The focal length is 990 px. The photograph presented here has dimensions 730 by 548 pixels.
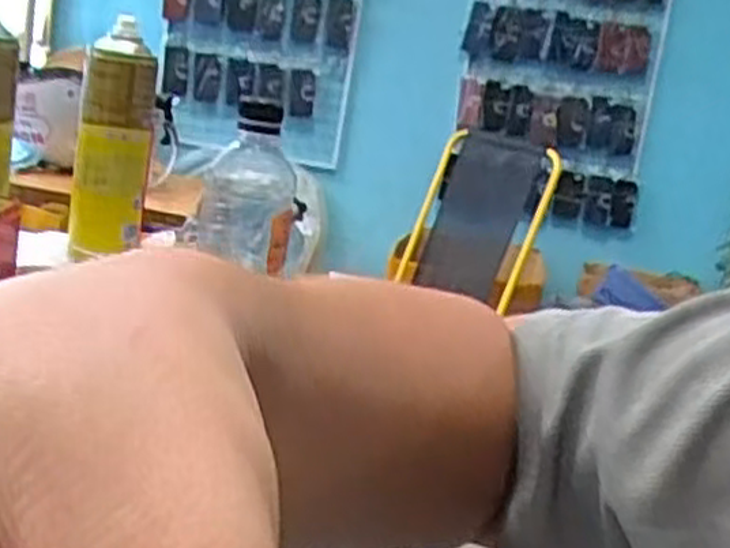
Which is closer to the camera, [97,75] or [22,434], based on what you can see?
[22,434]

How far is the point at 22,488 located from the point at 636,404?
0.230 meters

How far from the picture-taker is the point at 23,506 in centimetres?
11.4

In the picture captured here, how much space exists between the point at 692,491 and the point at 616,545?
37 millimetres

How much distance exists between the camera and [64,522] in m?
0.114

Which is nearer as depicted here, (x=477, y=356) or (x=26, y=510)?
(x=26, y=510)

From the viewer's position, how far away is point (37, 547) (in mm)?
112

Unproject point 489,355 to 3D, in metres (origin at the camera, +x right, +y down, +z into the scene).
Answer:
(0.044, 0.029, 0.354)

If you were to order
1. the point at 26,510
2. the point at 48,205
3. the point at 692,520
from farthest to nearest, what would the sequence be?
the point at 48,205 → the point at 692,520 → the point at 26,510

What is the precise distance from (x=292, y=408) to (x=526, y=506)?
0.460 ft

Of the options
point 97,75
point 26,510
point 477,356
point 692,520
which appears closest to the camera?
point 26,510

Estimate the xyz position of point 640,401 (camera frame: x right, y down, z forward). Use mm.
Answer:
(85, 39, 308)

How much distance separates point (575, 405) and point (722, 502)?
5.5cm

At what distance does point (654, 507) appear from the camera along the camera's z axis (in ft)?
0.969

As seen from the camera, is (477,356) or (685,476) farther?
(477,356)

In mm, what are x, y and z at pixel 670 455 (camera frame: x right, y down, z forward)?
(90, 54, 295)

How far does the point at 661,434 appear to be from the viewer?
0.981ft

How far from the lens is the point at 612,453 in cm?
30.5

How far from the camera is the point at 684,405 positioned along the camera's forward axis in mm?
300

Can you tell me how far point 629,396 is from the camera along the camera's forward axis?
310mm

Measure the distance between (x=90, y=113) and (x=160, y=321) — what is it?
0.837 metres

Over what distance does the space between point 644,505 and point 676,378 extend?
40 millimetres

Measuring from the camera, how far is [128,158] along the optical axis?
95.0 centimetres
